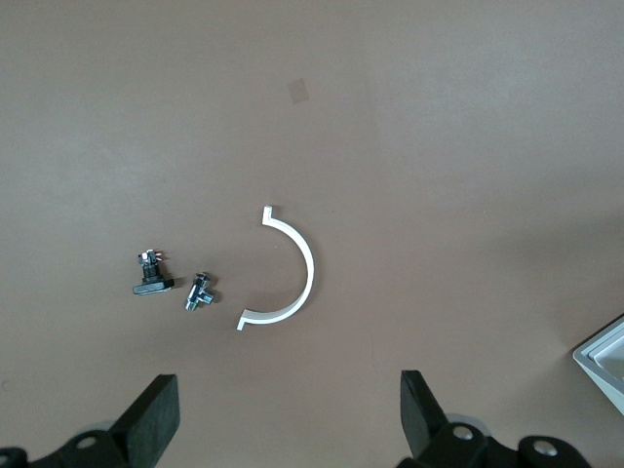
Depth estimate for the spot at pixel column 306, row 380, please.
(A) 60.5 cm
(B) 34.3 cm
A

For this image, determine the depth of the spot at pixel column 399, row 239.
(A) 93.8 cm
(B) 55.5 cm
B

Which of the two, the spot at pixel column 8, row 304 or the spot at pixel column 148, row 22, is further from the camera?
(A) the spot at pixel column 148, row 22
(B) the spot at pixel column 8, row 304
B

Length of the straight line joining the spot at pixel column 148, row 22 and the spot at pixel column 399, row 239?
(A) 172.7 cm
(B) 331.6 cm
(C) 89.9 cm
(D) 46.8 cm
D

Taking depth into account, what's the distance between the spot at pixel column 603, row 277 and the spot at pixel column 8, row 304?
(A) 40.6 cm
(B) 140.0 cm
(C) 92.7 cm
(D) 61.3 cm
C

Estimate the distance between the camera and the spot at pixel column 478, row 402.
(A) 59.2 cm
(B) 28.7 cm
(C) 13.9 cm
A

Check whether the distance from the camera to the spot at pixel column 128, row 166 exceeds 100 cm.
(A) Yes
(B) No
B

